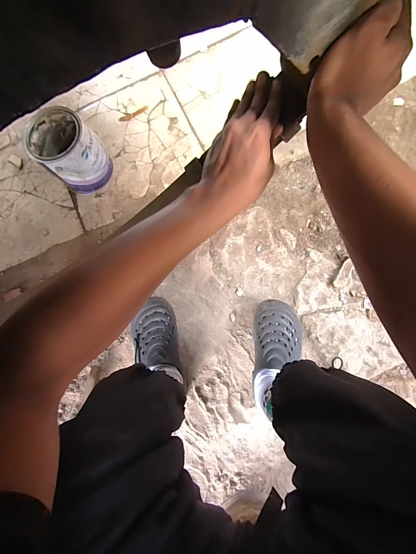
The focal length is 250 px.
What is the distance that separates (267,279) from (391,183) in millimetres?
440

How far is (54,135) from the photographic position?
0.64 m

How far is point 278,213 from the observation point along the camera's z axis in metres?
0.66

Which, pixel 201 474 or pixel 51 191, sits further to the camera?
pixel 51 191

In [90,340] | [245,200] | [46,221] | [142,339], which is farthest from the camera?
[46,221]

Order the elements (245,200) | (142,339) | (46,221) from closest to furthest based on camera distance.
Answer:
(245,200) → (142,339) → (46,221)

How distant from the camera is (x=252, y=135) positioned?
269mm

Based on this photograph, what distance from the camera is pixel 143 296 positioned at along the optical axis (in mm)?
244

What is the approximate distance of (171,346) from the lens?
0.57 m

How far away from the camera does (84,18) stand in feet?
0.42

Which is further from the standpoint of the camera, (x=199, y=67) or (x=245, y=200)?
(x=199, y=67)

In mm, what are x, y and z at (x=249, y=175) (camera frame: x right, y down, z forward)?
(46, -112, 275)

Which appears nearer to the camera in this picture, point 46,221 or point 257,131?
point 257,131

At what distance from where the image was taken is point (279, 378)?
379 millimetres

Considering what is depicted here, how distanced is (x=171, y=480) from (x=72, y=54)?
0.35m

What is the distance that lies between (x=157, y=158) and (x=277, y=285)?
1.569 ft

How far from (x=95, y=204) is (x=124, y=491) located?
669mm

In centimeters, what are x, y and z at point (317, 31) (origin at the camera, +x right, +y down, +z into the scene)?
(8.8, -19.8, 20.2)

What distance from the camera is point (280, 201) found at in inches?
26.37

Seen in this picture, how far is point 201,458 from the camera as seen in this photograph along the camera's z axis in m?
0.59

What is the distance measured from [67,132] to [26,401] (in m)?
0.69

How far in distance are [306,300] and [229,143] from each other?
1.449 ft

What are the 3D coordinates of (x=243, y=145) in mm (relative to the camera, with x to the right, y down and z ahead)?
(39, -140, 270)
